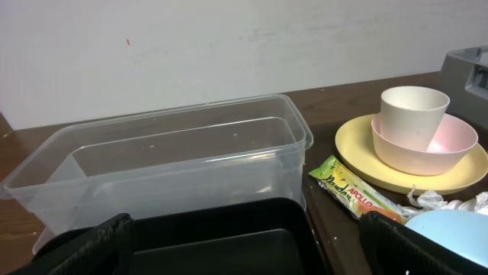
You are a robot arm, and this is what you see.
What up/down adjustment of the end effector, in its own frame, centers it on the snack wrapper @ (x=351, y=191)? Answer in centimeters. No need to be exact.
down 12 cm
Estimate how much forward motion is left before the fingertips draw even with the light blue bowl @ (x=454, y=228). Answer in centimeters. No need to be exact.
9 cm
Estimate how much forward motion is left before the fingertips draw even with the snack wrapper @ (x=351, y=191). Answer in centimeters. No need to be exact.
17 cm
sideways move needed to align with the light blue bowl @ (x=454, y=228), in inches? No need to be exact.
right 7 in
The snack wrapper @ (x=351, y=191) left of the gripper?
no
